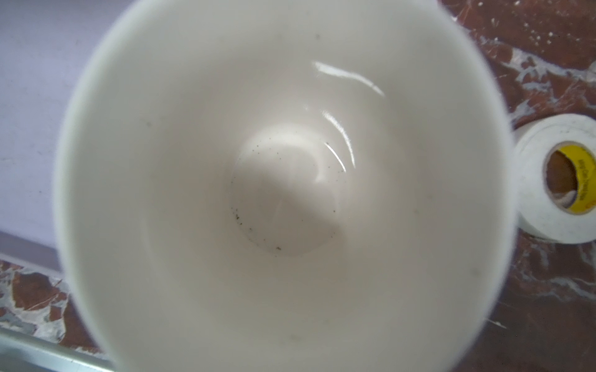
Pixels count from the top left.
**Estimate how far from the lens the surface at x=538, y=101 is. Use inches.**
5.5in

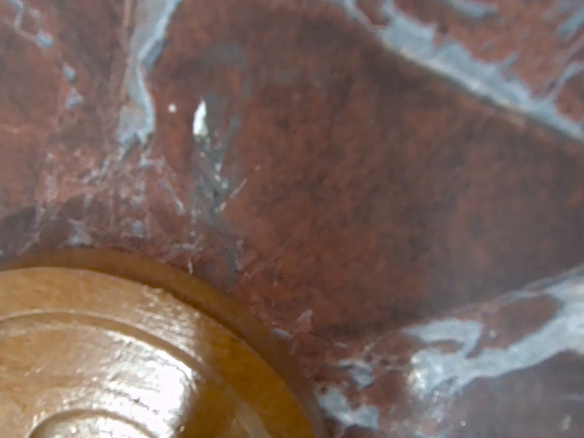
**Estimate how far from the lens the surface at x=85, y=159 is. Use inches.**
3.0in

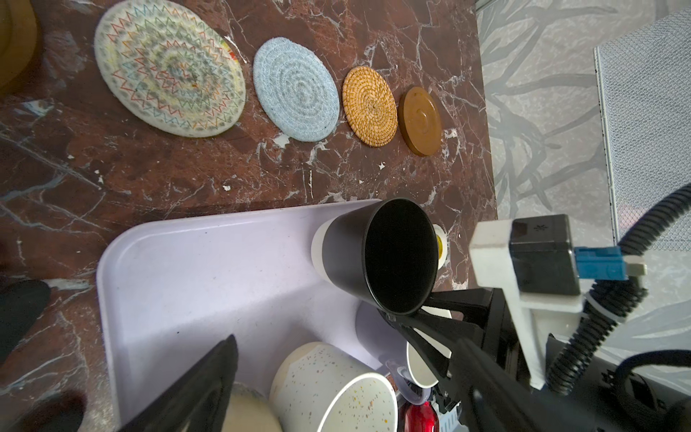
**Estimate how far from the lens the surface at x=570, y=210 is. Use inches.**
22.1in

